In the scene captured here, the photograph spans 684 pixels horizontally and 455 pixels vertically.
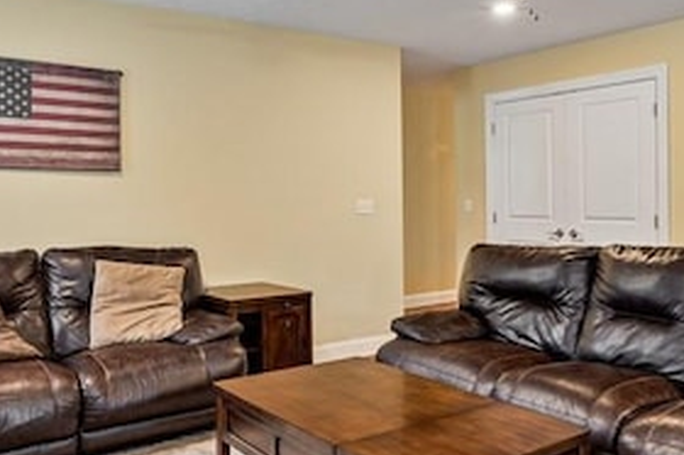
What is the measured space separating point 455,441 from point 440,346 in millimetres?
1370

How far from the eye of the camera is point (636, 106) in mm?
5209

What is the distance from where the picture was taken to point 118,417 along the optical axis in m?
3.39

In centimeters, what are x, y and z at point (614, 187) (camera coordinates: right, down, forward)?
(209, -32, 544)

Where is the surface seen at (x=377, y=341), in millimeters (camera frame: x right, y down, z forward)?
(285, 875, 5742)

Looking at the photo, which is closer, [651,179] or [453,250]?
[651,179]

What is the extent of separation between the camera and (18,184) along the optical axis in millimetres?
4183

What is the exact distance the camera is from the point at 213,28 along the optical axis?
4814mm

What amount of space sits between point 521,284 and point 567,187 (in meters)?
2.33

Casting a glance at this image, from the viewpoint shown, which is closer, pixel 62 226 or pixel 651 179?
pixel 62 226

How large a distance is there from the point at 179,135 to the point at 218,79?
0.48 m

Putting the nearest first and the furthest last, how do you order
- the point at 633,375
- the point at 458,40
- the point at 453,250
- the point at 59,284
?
the point at 633,375 < the point at 59,284 < the point at 458,40 < the point at 453,250

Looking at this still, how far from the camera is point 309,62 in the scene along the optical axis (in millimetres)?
5260

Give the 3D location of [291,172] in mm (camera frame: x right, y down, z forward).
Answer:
(-359, -413, 5234)

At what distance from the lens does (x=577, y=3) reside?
14.6ft

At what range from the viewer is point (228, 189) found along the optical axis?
4943mm

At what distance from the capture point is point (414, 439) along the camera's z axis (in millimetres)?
2235

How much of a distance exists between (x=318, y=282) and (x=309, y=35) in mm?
1830

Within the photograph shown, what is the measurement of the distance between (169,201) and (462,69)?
133 inches

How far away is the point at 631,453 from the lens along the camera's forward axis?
101 inches

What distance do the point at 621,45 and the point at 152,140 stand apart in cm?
347

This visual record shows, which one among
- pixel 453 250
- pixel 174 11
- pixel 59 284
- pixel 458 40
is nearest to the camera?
pixel 59 284

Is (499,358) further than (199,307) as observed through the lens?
No
